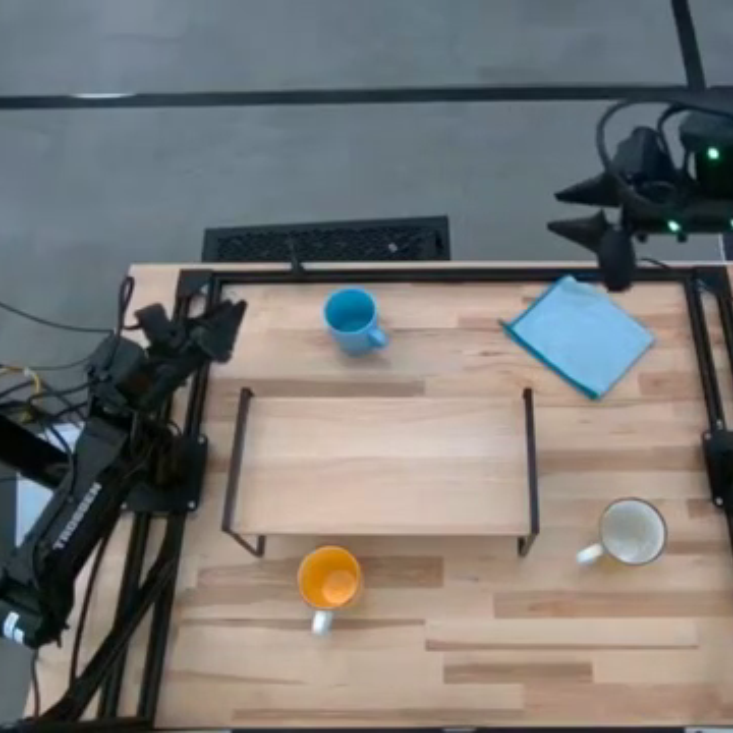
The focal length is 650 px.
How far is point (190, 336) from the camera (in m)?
0.865
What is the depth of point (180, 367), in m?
0.899
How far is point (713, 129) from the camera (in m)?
0.569
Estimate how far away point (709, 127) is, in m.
0.572
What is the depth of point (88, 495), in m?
0.831
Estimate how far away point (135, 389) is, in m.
0.839
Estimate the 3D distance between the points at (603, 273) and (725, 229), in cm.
12.5
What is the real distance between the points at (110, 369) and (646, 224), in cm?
65.5
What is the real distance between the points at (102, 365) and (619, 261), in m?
0.630
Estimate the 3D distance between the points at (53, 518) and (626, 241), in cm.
75.5
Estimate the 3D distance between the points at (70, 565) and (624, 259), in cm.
78.6
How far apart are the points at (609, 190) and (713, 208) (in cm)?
12.8
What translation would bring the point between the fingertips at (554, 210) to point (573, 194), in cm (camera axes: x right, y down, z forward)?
2.1, -1.9, 0.2
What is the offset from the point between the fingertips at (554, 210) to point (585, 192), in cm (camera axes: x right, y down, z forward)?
3.4, -2.0, -0.4
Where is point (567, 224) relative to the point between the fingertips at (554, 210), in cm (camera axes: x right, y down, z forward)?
0.8, 2.3, -3.2
